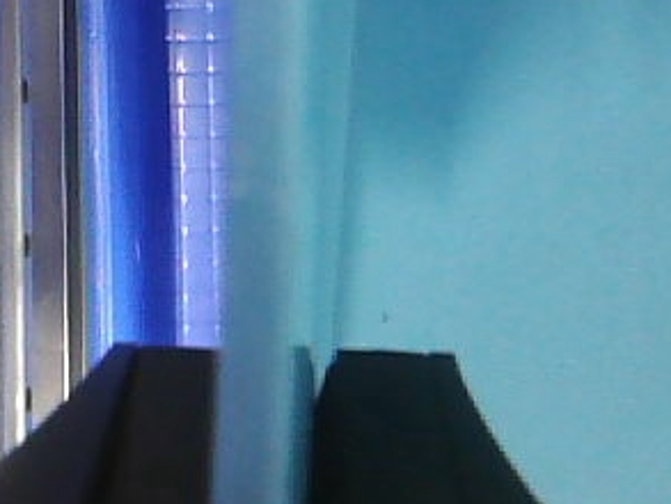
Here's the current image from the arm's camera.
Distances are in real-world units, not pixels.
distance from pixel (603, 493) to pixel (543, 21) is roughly 86 mm
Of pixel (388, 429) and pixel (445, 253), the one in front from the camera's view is pixel (388, 429).
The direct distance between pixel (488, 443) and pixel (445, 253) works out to 104 mm.
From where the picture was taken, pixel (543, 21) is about 199 mm away.
